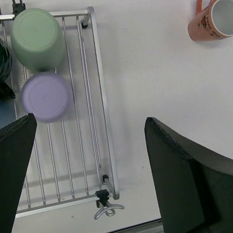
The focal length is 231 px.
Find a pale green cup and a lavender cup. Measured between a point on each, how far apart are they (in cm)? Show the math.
Pale green cup: pixel (36, 39), depth ≈ 26.5 cm
Lavender cup: pixel (45, 96), depth ≈ 26.4 cm
Gap across the image ≈ 6.7 cm
Depth gap = 26.5 - 26.4 = 0.1 cm
Total distance = sqrt(gap across the image^2 + depth gap^2) = sqrt(6.7^2 + 0.1^2) = 6.7 cm
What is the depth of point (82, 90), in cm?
43.0
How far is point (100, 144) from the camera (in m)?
0.437
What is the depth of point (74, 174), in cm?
42.6
